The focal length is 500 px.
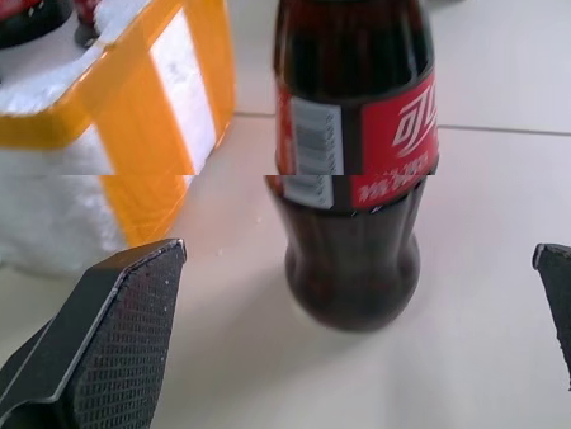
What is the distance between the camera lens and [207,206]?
0.27m

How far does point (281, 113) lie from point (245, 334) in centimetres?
10.4

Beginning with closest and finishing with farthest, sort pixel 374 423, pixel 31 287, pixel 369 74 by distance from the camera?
pixel 369 74 → pixel 374 423 → pixel 31 287

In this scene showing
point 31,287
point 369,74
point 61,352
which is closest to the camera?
point 61,352

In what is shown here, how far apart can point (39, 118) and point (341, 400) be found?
0.15 m

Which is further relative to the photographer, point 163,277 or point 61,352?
point 163,277

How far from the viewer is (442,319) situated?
8.14 inches

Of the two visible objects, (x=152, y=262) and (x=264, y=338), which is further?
(x=264, y=338)

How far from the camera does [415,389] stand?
0.19 m

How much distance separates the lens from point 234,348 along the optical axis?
208 mm

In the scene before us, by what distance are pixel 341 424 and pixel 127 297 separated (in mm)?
135

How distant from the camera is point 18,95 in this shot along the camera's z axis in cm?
16.6

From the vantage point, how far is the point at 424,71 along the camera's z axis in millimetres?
135

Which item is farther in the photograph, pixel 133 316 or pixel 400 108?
pixel 400 108

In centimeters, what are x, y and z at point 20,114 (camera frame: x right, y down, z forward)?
(-8.5, -3.2, 15.9)

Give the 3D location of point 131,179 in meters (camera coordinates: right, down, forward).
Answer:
(-0.064, -0.015, 0.208)

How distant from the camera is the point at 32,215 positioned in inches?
8.10

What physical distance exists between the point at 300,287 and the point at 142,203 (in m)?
0.08

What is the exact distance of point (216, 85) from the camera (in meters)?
0.28

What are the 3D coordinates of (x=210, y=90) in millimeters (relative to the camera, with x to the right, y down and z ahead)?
(-41, -68, 274)

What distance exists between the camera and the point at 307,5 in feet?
0.41

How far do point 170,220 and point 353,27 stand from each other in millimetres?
153

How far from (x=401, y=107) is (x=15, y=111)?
0.398ft
